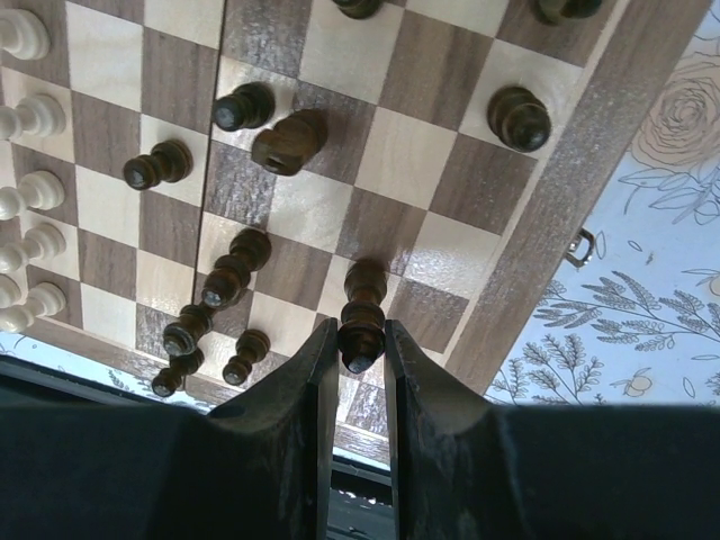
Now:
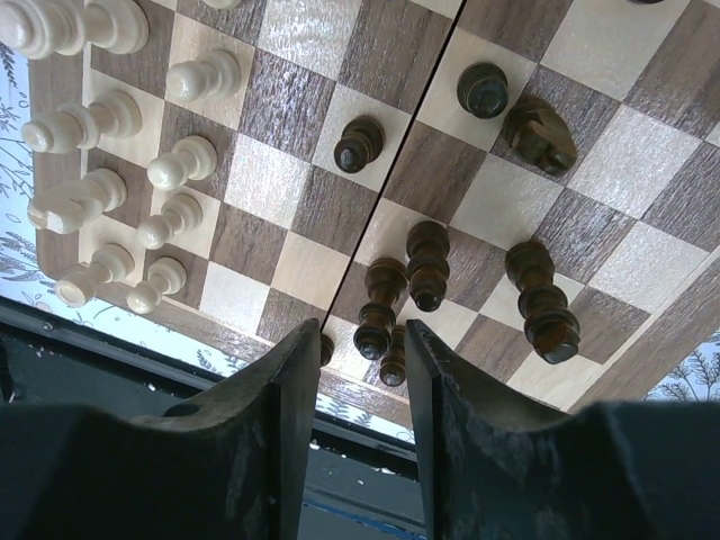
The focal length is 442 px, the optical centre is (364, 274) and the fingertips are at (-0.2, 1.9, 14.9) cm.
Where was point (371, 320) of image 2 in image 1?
[182, 322]
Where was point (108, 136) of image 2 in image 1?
out of view
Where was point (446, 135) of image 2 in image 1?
[240, 150]
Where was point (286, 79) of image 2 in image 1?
[101, 114]
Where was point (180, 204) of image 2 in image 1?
[38, 232]
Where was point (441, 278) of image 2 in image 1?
[232, 278]
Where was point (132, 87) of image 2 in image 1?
out of view
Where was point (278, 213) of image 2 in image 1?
[125, 233]
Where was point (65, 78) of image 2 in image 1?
out of view
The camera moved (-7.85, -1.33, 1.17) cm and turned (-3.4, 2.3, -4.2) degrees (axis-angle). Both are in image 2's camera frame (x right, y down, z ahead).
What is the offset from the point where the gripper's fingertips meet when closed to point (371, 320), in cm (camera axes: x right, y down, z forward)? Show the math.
Same point in image 1: (182, 322)
Lens distortion: small
Without the rotation = (182, 322) rotated by (3.4, -2.3, 4.2) degrees = (160, 282)
Disparity in x = 160 - 371 = -211 px
Pixels from centre = 160 - 364 = -204 px
Depth = (focal length * move right - pixels from centre * move ahead) / disparity = (442 * (-7.85) - (-204) * 1.17) / (-211) = (-3469.7 - (-238.68)) / (-211) = -3231.02 / (-211) = 15.3 cm
Right of the camera = (x - centre x) * depth / focal length = (371 - 364) * 15.3 / 442 = 0.2 cm
Down from the camera = (y - centre y) * depth / focal length = (320 - 274) * 15.3 / 442 = 1.6 cm
Offset = (right, down, depth) - fingertips = (0.2, 1.6, 15.3) - (-0.2, 1.9, 14.9) = (0.4, -0.3, 0.4) cm
Is that point where the fingertips would close? maybe
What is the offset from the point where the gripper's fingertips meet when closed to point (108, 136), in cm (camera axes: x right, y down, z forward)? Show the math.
Same point in image 1: out of view, so can't triangulate
Estimated depth: about 16.2 cm
Right of the camera = (x - centre x) * depth / focal length = (108 - 364) * 16.2 / 442 = -9.4 cm
Down from the camera = (y - centre y) * depth / focal length = (136 - 274) * 16.2 / 442 = -5.1 cm
Offset = (right, down, depth) - fingertips = (-9.4, -5.1, 16.2) - (-0.2, 1.9, 14.9) = (-9.2, -7.0, 1.3) cm
Is that point where the fingertips would close? no
